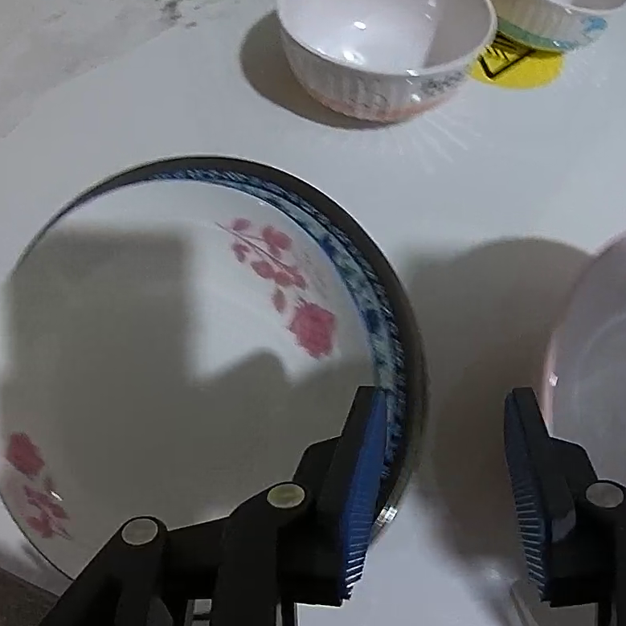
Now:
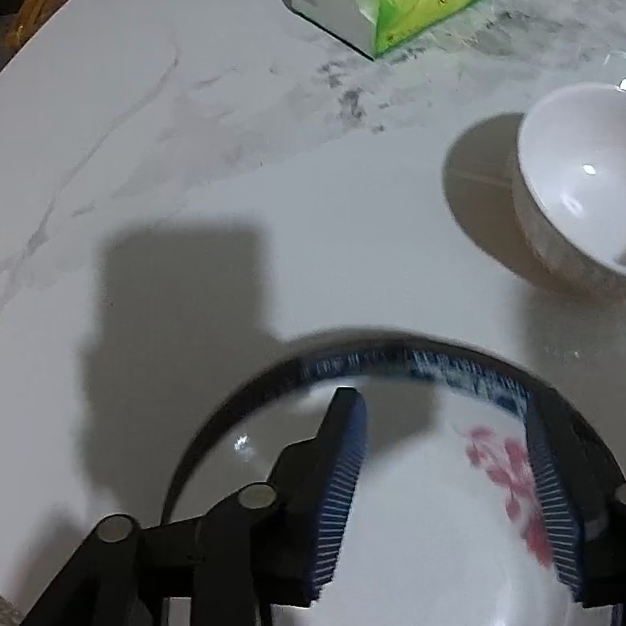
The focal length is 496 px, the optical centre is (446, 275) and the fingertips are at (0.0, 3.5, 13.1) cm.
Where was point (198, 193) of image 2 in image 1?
[42, 99]
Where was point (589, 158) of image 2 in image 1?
[358, 12]
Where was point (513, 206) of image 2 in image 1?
[281, 51]
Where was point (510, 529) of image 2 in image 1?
[279, 321]
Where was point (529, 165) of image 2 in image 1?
[296, 17]
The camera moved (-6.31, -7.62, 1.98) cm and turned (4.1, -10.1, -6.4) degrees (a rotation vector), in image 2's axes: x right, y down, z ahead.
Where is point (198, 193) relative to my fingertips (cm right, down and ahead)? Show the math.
Same point in image 1: (42, 99)
Lens distortion: too large to triangulate
Estimated depth ≈ 25.7 cm
Right of the camera ≈ -14.3 cm
Down from the camera ≈ -4.7 cm
From the fingertips = (right, down, depth) - fingertips = (-14.3, -4.7, 25.7) - (0.0, 3.5, 13.1) = (-14.3, -8.2, 12.6) cm
Between the fingers? no
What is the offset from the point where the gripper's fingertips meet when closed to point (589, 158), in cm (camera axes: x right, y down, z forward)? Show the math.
Same point in image 1: (358, 12)
Lens distortion: too large to triangulate
Estimated depth ≈ 27.0 cm
Right of the camera ≈ 8.2 cm
Down from the camera ≈ -6.7 cm
From the fingertips = (right, down, depth) - fingertips = (8.2, -6.7, 27.0) - (0.0, 3.5, 13.1) = (8.2, -10.2, 13.9) cm
Between the fingers? no
